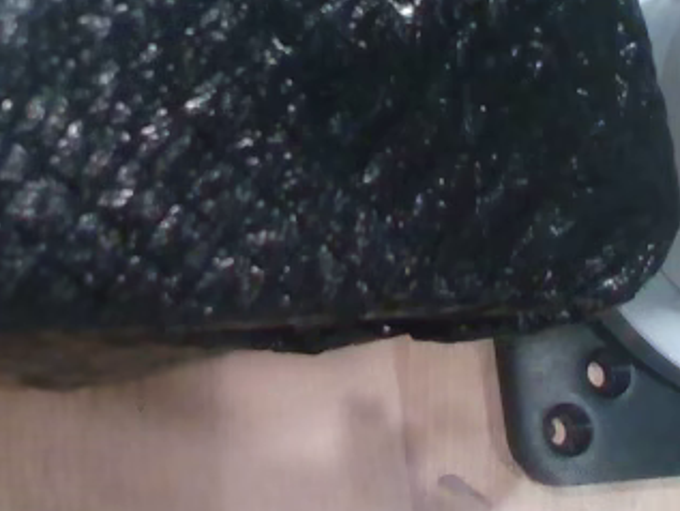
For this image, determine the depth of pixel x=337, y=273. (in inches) I'd estimate 7.3 inches.
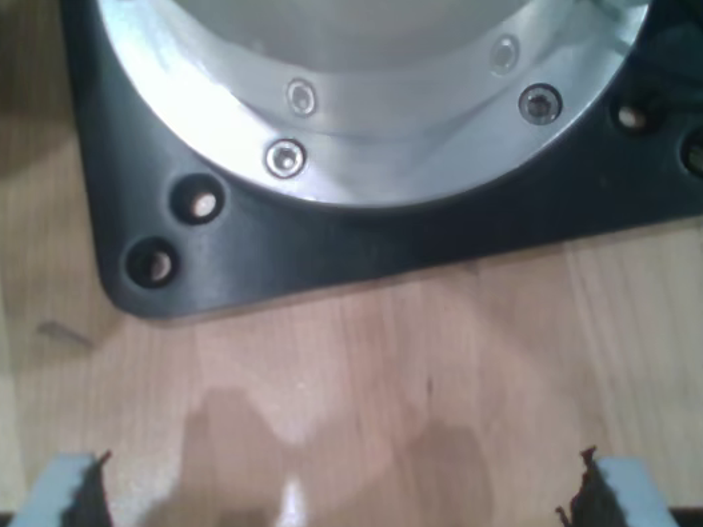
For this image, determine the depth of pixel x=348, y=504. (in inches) I'd estimate 6.8 inches.
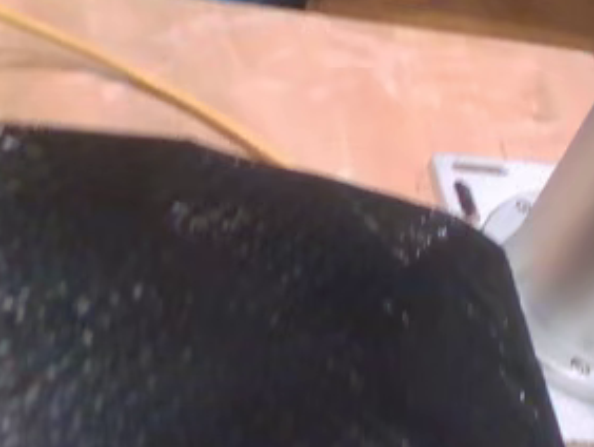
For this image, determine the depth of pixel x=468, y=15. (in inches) I'd estimate 87.3 inches.
